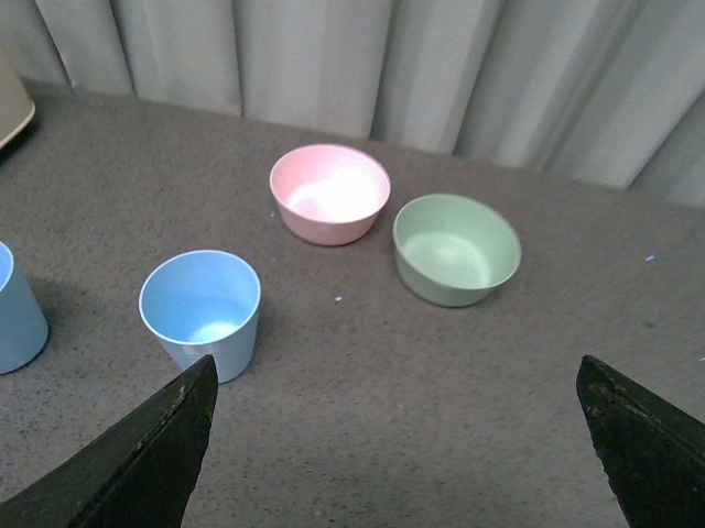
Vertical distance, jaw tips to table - 23 centimeters
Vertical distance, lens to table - 32 centimeters
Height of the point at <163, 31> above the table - 10 centimeters
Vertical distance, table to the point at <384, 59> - 9 centimeters
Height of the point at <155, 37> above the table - 9 centimeters
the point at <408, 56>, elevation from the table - 10 centimeters
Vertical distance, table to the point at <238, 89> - 3 centimeters
